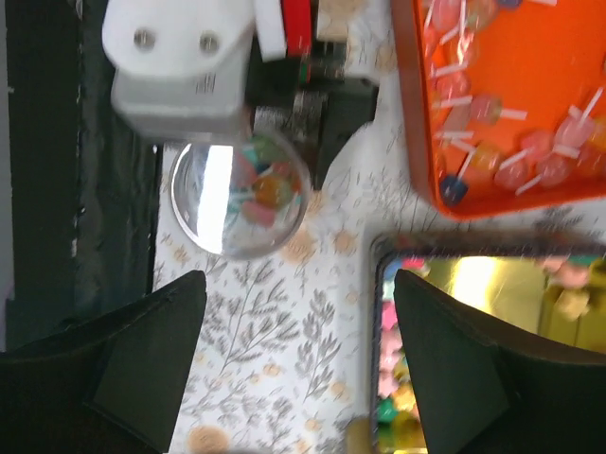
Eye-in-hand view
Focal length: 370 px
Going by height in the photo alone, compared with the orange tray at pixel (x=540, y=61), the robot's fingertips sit lower.
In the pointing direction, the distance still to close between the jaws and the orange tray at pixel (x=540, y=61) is 17.2 cm.
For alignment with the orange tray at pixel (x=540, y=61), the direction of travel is right.
